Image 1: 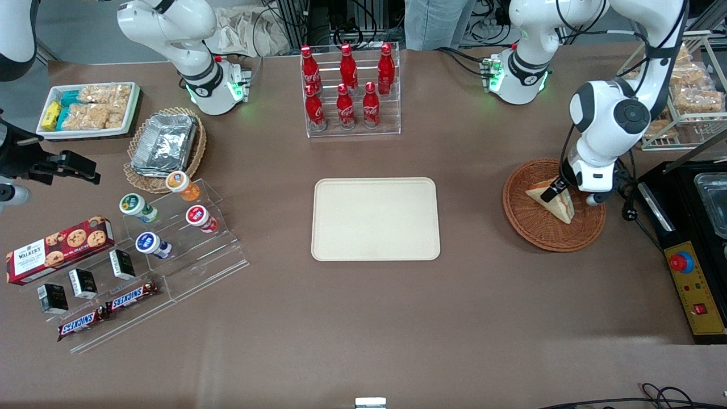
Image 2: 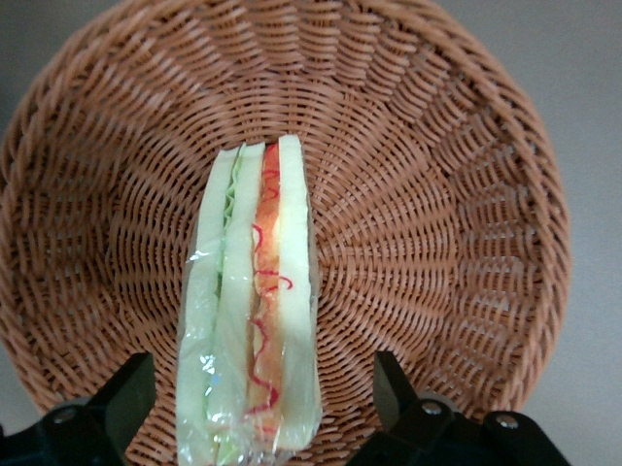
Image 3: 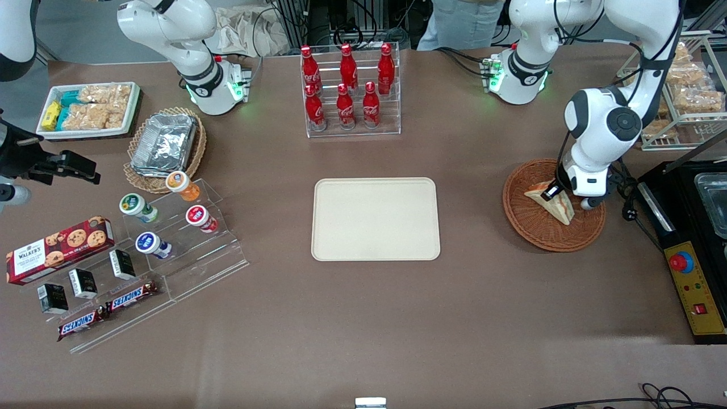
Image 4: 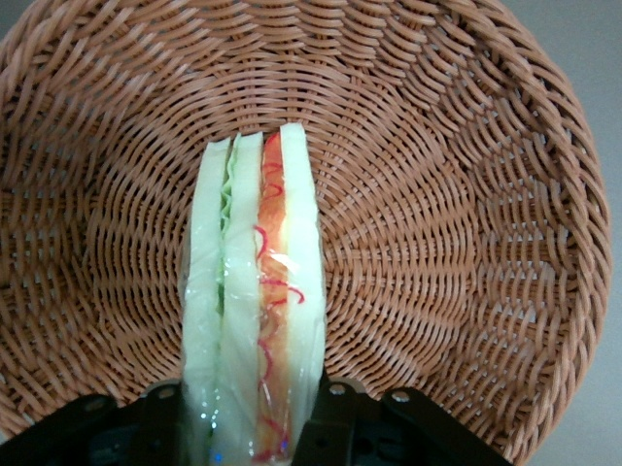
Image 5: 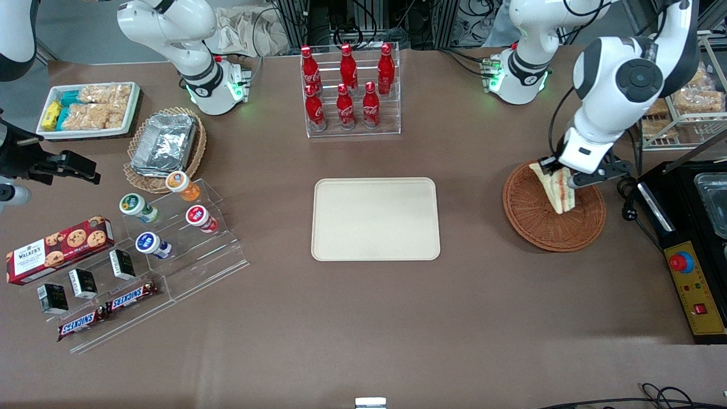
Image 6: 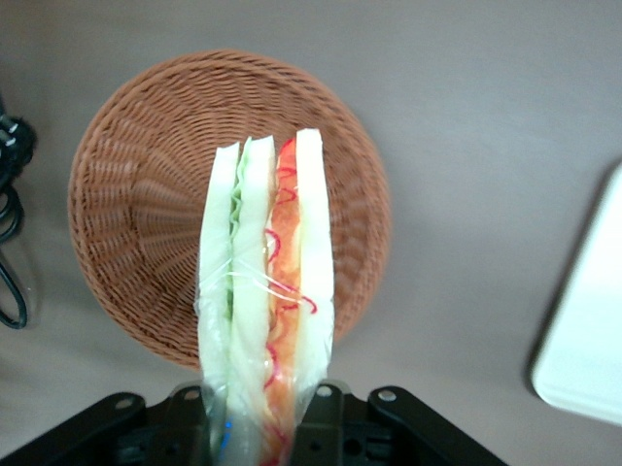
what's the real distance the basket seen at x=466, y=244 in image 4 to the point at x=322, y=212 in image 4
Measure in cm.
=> I get 8.0 centimetres.
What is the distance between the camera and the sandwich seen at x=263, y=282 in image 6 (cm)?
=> Roughly 12.5 centimetres.
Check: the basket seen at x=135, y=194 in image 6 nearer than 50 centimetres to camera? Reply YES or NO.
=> YES.
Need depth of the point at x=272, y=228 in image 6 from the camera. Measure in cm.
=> The camera is 13.6 centimetres from the point at x=272, y=228 in image 6.
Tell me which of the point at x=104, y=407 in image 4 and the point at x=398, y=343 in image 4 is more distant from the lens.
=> I think the point at x=398, y=343 in image 4.
